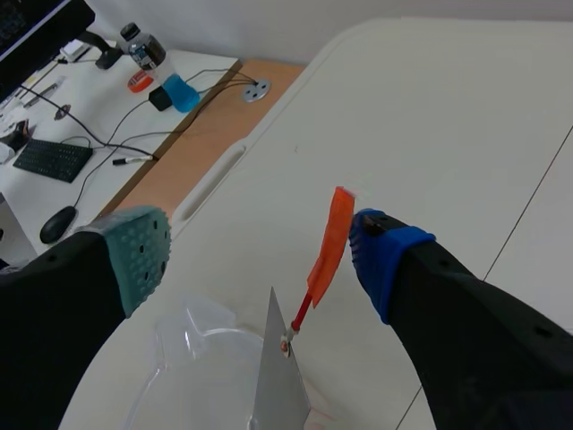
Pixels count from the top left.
depth at the spot at [302, 15]	27 inches
depth at the spot at [187, 368]	11 inches
the spot at [209, 146] depth from viewpoint	31 inches
